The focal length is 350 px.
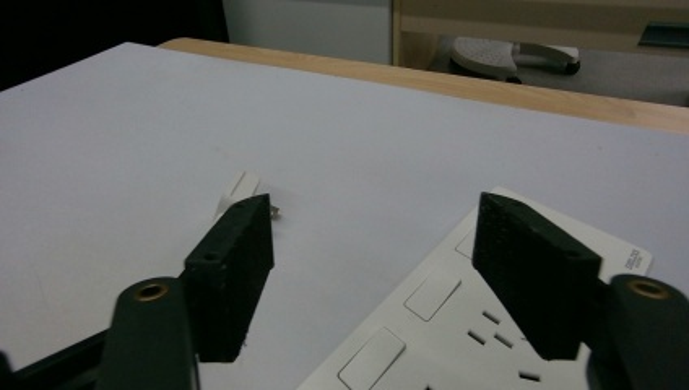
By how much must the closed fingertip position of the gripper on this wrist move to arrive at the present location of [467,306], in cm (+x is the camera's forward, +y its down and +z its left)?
(4.9, 4.2, -4.8)

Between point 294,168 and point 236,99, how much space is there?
0.15 meters

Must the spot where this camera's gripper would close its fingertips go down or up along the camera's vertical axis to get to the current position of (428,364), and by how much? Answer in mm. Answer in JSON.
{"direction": "down", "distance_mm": 61}

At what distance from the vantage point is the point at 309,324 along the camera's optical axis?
0.19 metres

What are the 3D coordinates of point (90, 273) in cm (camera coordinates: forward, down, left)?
(22.3, 5.0, 16.2)

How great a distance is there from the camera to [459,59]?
1628 mm

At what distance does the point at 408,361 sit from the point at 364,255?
8.0 cm

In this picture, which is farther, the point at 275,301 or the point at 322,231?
the point at 322,231

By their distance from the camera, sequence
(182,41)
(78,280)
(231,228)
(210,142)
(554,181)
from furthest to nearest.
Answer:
(182,41)
(210,142)
(554,181)
(78,280)
(231,228)

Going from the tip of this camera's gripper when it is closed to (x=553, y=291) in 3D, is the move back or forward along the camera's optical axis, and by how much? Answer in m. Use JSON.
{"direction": "back", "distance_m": 0.038}

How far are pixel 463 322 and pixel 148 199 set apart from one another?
0.24 m

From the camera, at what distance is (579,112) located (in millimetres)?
345

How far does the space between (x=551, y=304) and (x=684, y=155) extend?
0.945 ft

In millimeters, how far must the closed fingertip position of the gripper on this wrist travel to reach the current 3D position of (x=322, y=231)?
127

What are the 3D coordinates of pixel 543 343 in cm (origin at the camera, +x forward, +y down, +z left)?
(7.7, 3.2, -4.4)

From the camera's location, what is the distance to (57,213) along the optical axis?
0.27 metres

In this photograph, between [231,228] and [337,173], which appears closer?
[231,228]

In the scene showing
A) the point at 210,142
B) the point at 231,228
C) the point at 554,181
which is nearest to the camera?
the point at 231,228

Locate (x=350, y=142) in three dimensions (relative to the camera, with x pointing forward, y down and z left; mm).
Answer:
(310, -47, -6)

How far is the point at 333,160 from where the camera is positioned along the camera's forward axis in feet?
0.96

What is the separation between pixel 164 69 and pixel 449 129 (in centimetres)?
38.9

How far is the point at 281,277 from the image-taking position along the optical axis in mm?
211

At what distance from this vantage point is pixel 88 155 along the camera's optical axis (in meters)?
0.33

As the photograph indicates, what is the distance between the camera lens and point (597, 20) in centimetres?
104.3

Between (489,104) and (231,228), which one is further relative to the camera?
(489,104)

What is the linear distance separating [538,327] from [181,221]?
9.33 inches

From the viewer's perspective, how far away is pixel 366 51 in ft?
4.62
